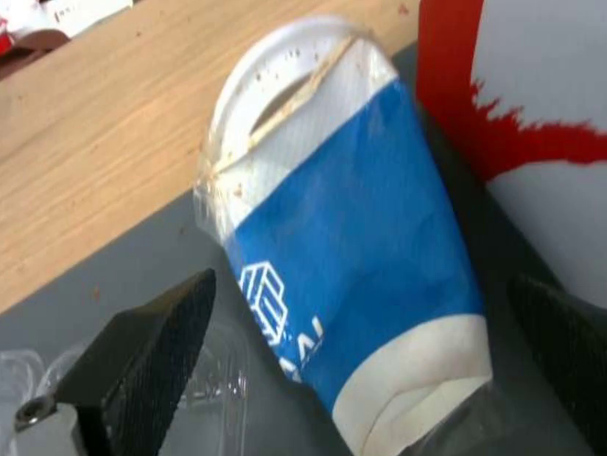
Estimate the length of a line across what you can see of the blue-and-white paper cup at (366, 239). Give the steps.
Physical size: about 8.8 cm
Edge pixels: (239, 286), (451, 208)
Size in the image = sqrt((451 - 239)^2 + (286 - 208)^2) = 226 px
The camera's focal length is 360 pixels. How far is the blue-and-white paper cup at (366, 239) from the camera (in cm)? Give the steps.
Distance from the camera = focal length * physical size / size in the image = 360 * 8.8 / 226 = 14.0 cm
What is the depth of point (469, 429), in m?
0.147
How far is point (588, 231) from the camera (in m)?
0.120
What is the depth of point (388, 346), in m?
0.112
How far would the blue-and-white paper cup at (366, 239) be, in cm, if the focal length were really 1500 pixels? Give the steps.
Distance from the camera = focal length * physical size / size in the image = 1500 * 8.8 / 226 = 58.4 cm
